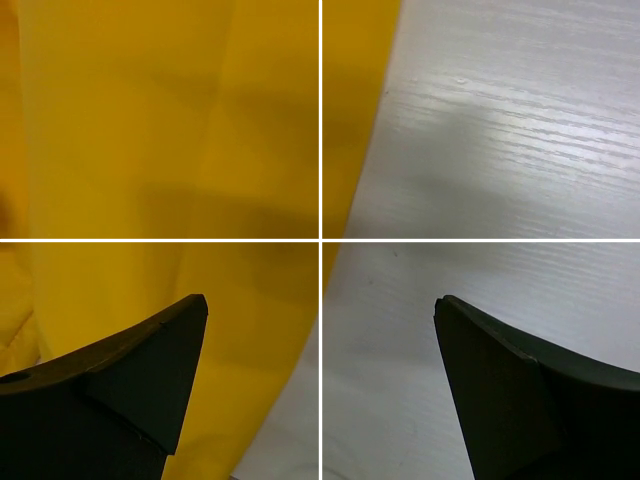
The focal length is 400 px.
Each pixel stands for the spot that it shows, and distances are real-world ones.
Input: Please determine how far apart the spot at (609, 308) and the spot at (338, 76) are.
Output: roughly 15.8 centimeters
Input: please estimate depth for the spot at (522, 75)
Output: roughly 15.8 centimeters
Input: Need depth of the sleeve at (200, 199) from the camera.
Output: roughly 19.0 centimeters
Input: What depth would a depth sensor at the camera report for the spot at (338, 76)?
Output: roughly 17.6 centimeters
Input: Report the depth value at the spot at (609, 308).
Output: roughly 17.0 centimeters
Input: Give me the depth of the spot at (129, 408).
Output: roughly 9.0 centimeters
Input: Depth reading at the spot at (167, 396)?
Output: roughly 11.1 centimeters
